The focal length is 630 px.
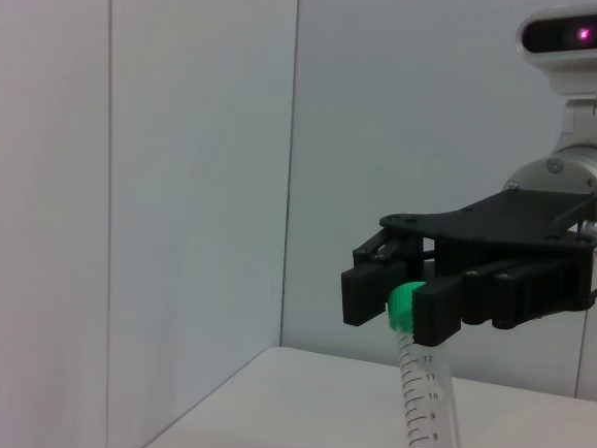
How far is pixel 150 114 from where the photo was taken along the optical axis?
21.38 inches

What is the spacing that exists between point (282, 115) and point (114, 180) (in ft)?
1.164

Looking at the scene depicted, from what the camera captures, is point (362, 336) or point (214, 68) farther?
point (362, 336)

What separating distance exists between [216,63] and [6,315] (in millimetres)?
337

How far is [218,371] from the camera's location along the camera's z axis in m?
0.729

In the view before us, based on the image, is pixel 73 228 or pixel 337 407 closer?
pixel 73 228

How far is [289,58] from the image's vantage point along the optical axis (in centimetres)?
82.3

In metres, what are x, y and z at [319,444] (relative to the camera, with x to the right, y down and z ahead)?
(0.020, 0.217, 0.620)

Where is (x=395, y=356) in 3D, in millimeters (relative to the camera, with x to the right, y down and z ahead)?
(132, 181, 858)

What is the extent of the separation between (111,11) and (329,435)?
0.443 metres

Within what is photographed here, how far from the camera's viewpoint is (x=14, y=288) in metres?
0.420

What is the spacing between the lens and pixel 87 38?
18.13 inches

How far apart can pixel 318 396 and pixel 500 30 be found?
19.16 inches

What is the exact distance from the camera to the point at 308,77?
33.22 inches

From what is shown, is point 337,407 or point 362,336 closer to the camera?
point 337,407

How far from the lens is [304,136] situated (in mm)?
856

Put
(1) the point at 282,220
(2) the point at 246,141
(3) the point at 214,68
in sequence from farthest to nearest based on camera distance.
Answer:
(1) the point at 282,220, (2) the point at 246,141, (3) the point at 214,68

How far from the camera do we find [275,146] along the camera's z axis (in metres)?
0.815

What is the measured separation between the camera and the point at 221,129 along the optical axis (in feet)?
2.195

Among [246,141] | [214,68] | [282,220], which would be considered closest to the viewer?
[214,68]

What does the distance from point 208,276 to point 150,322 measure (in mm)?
112

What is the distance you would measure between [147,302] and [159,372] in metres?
0.078

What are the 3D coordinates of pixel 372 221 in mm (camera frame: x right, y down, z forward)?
(100, -3, 843)
